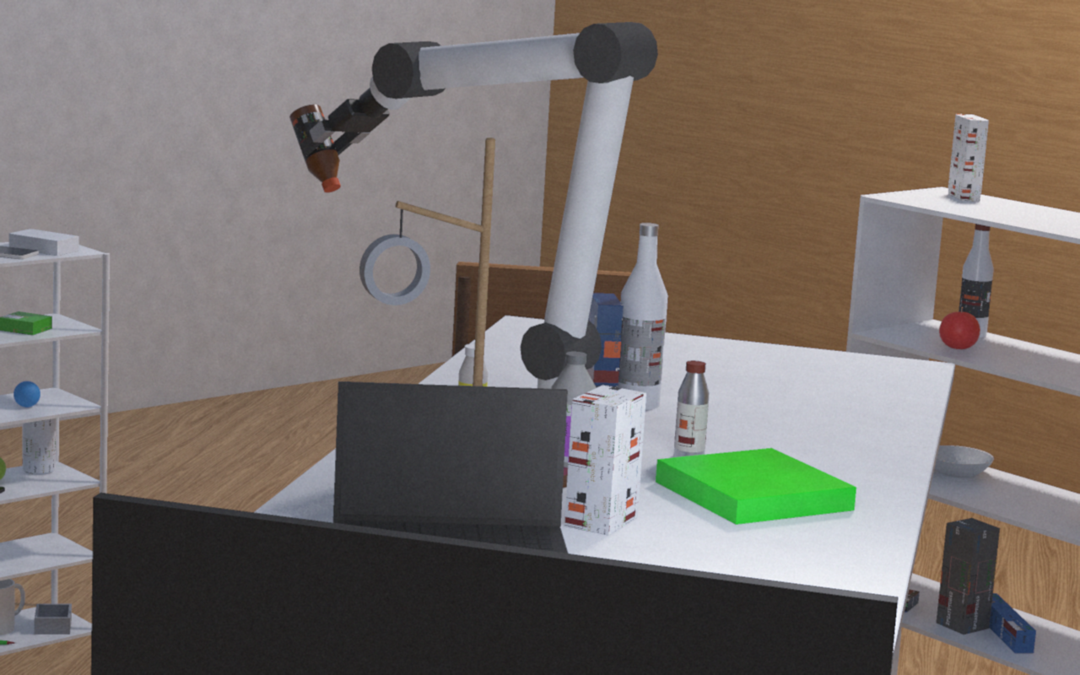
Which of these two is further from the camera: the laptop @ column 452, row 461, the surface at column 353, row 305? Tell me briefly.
The surface at column 353, row 305, I'd say.

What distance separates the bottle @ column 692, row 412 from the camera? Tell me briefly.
Roughly 3.2 meters from the viewpoint.

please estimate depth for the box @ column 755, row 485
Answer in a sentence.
I'd estimate 3.0 meters.

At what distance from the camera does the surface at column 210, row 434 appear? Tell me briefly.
Maybe 6.3 meters.

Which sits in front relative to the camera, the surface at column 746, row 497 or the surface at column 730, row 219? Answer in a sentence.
The surface at column 746, row 497 is closer to the camera.

